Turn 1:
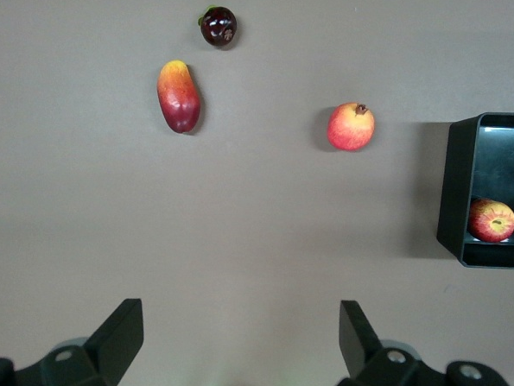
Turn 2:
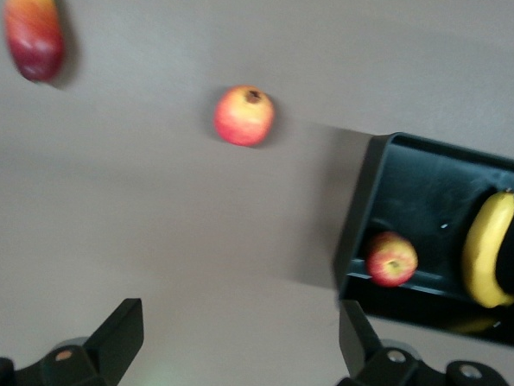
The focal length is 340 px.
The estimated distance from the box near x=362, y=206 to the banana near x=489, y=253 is 21.6 cm.
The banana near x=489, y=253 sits 47.4 cm from the camera.
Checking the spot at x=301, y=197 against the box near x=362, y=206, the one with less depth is the box near x=362, y=206.
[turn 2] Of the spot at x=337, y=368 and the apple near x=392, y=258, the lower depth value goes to the apple near x=392, y=258.
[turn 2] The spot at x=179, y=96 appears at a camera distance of 48.2 cm.
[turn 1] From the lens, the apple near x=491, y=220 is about 54.6 cm away.
